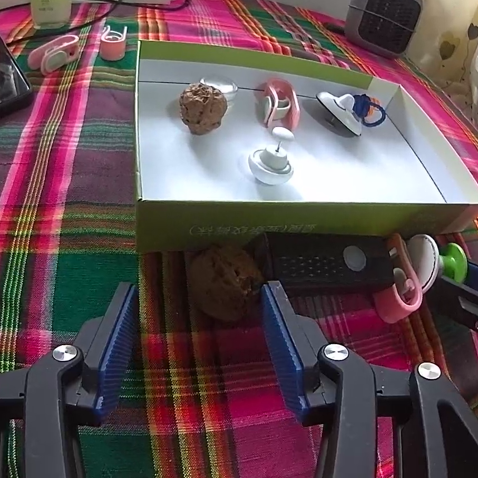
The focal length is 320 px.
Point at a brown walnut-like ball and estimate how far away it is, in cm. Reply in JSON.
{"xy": [203, 105], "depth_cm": 17.6}
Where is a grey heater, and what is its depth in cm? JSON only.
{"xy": [384, 9], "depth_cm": 35.5}
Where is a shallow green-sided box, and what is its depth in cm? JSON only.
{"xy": [393, 178], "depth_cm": 21.1}
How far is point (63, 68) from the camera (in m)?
0.230
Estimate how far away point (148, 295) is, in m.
0.132
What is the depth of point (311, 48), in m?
0.346
